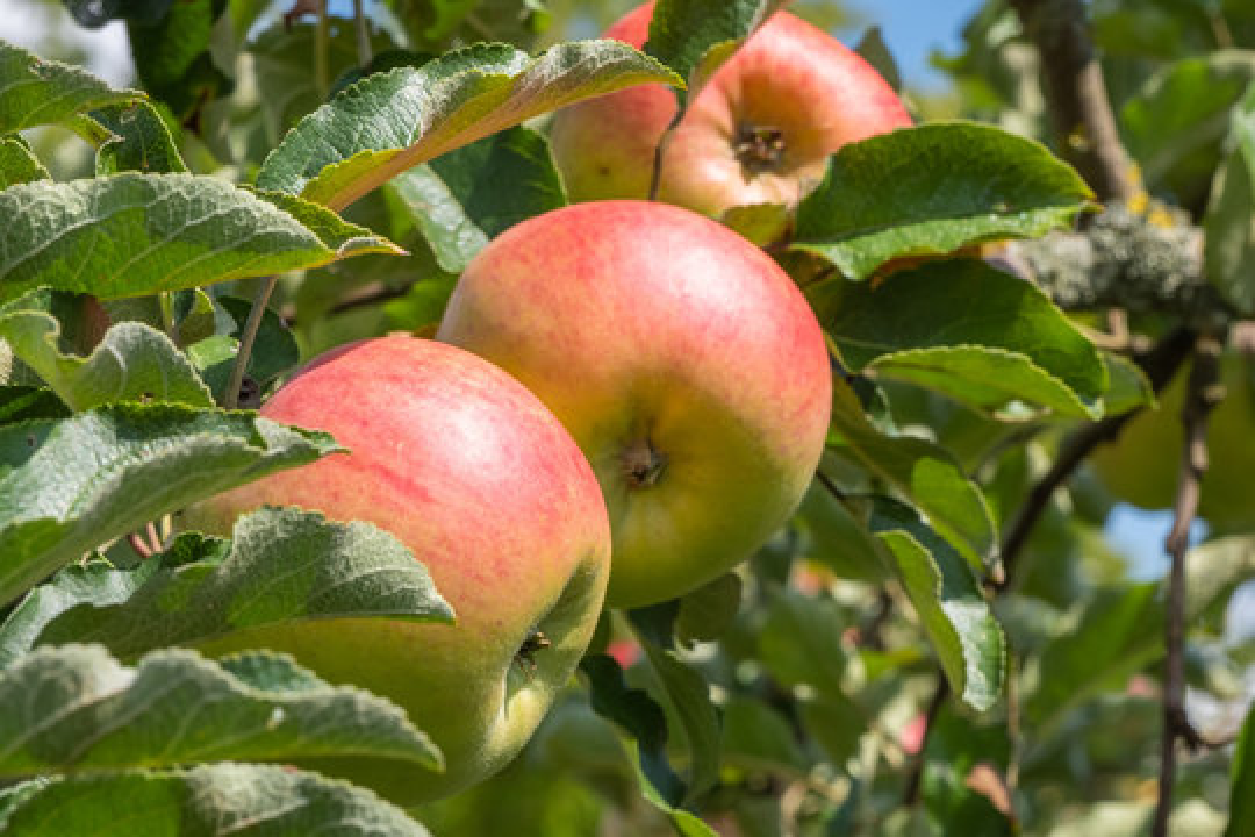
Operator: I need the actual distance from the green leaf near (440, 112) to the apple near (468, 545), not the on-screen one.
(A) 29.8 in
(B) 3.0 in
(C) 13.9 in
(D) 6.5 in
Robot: (B)
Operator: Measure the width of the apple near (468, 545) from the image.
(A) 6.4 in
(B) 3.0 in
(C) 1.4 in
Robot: (B)
